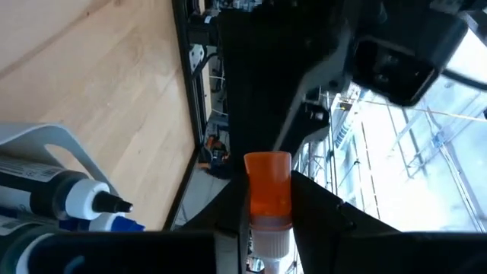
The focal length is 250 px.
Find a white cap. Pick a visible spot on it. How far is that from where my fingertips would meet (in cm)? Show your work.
Where the fingertips would meet: pixel (268, 179), depth ≈ 10.9 cm
White cap: pixel (85, 189), depth ≈ 16.7 cm
Ahead = object depth - fingertip depth = 16.7 - 10.9 = 5.8 cm
Right of the fingertips ≈ -12.0 cm
Down from the fingertips ≈ 1.7 cm
Distance = √(ahead² + right² + down²) = √(5.8² + (-12.0)² + 1.7²) = 13.4 cm
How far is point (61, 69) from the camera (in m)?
0.245
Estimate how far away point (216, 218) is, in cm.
6.4
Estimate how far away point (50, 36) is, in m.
0.226
